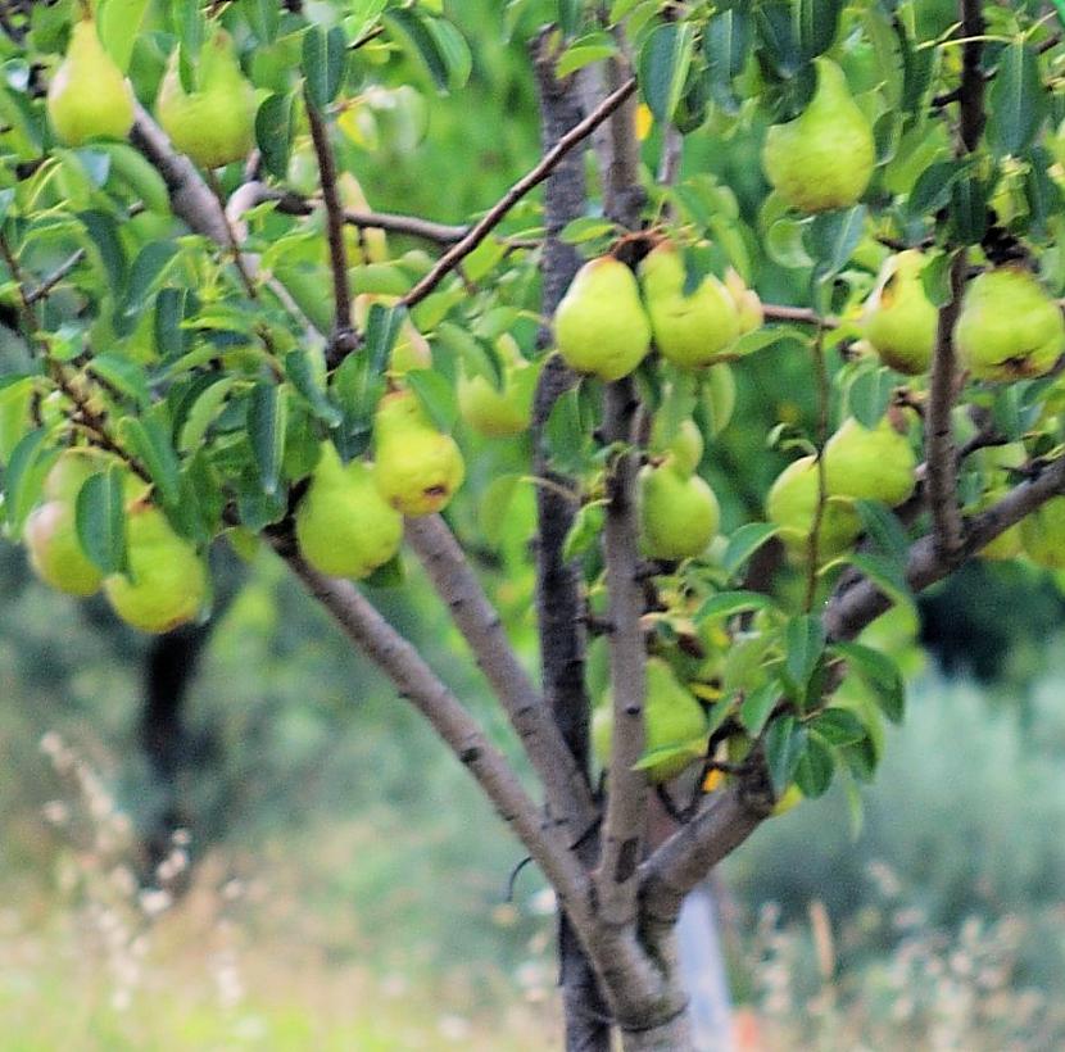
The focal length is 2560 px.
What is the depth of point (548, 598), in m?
2.138
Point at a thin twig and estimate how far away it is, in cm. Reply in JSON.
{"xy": [519, 194], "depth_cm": 179.3}
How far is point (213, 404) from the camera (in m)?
1.749
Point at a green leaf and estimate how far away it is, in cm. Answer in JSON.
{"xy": [1016, 100], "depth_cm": 160.5}
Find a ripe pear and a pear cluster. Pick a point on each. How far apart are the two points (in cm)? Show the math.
Ripe pear: at (821, 148), depth ≈ 168.5 cm
Pear cluster: at (649, 316), depth ≈ 178.9 cm
Offset in the image plane ≈ 14.9 cm
Depth offset = 178.9 − 168.5 = 10.4 cm
Total distance = √(offset in the image plane² + depth offset²) = √(14.9² + 10.4²) = 18.2 cm
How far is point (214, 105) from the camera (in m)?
1.743
